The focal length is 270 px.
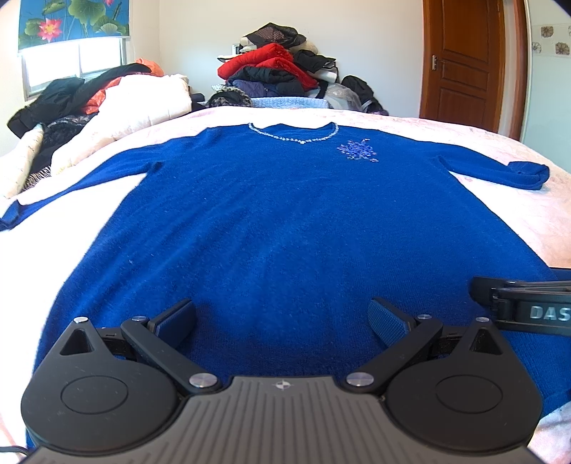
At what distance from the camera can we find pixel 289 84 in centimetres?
152.0

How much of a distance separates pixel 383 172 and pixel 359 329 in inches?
8.62

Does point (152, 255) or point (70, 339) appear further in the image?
point (152, 255)

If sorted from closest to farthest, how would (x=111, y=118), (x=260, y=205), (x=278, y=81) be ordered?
(x=260, y=205)
(x=111, y=118)
(x=278, y=81)

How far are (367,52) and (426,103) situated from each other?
25.05 inches

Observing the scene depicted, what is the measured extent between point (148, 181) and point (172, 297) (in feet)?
0.630

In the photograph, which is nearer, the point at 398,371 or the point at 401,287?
the point at 398,371

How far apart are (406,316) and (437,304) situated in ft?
0.175

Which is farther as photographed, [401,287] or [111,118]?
[111,118]

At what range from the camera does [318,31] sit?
1.702 m

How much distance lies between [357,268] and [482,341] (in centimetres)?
9.8

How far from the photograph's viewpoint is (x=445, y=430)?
0.122ft

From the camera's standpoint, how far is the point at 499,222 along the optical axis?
0.199 m

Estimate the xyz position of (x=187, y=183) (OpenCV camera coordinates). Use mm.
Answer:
(-102, -61, 278)

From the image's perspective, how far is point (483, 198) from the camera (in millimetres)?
258

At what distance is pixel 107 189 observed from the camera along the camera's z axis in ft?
0.939

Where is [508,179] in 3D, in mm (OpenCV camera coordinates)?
(356, -94, 303)

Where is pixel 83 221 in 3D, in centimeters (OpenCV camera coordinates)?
(-20.5, -1.9, 22.4)

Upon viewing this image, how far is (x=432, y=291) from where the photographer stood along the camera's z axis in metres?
0.147

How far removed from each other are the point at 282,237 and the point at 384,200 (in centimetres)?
11.0

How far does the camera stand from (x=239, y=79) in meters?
1.608

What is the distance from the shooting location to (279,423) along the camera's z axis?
4.6 centimetres

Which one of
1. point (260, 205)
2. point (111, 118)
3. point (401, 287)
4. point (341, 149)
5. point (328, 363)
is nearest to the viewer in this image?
point (328, 363)
